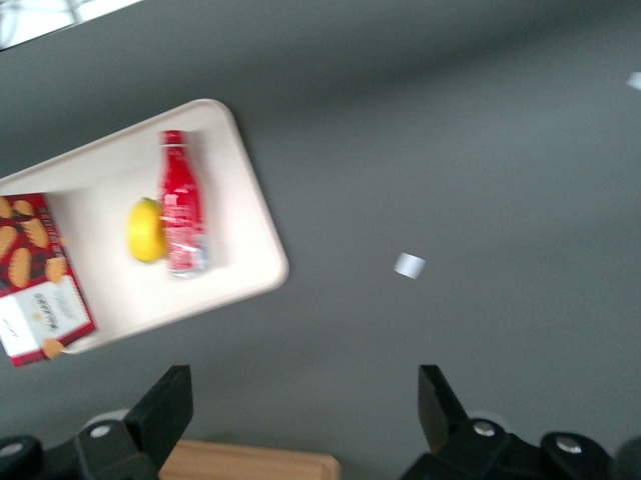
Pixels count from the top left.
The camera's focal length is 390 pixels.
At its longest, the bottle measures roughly 0.190 meters.
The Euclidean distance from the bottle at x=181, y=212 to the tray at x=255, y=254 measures 0.112 meters.
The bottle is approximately 0.047 meters in width.
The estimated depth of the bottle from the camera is 0.489 meters.
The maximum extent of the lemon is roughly 0.081 meters.
